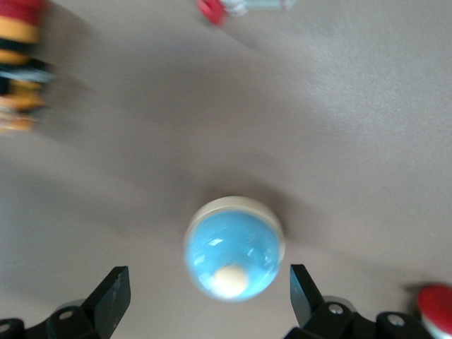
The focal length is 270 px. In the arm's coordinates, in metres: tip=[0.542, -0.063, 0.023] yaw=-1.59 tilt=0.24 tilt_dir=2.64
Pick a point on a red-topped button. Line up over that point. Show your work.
Red-topped button: pixel (433, 298)
Spot straight below the gripper: (209, 270)
Error right in the picture ≈ 0.143 m
Error up in the picture ≈ -0.026 m
Picture right, in the arm's axes = (cos(yaw), sin(yaw)) = (cos(-1.59), sin(-1.59)) = (-0.019, -1.000)
Picture up, in the arm's axes = (-sin(yaw), cos(yaw)) = (1.000, -0.019)
Move = error right × picture right + error up × picture up = 0.143 × (-0.019, -1.000) + (-0.026) × (1.000, -0.019) = (-0.029, -0.143) m
Goal = tip + move = (0.542, -0.063) + (-0.029, -0.143) = (0.513, -0.206) m
Length of the move = √((-0.029)² + (-0.143)²) = 0.146 m
Lined up before the move (within 0.02 m)? 0.146 ≥ 0.02, so no
